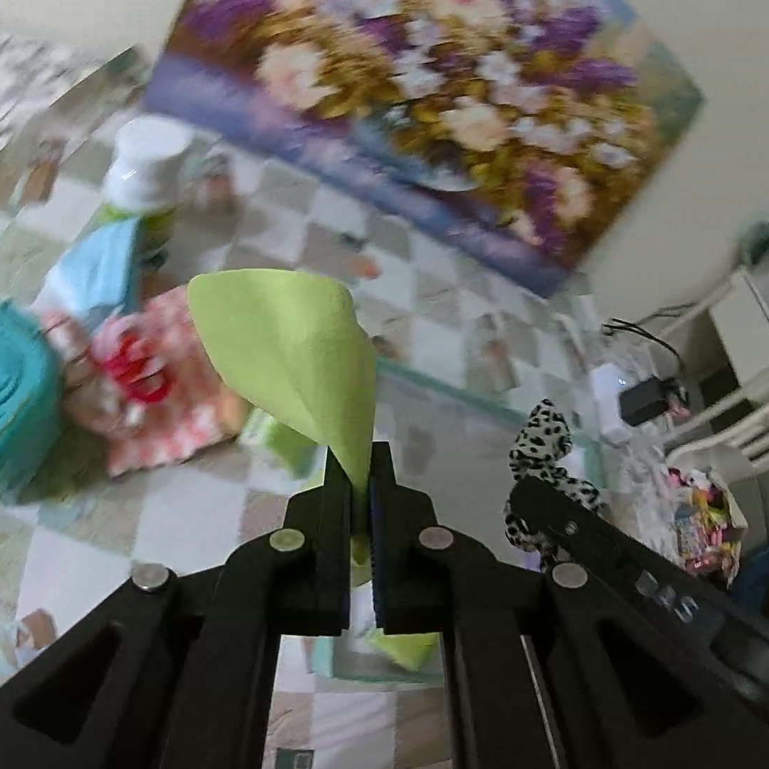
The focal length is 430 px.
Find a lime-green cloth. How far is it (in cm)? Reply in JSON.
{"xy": [284, 341], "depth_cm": 11.1}
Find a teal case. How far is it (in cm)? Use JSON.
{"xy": [2, 420], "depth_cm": 13.8}
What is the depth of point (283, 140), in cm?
44.3
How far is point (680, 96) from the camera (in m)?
0.370
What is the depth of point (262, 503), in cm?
26.6
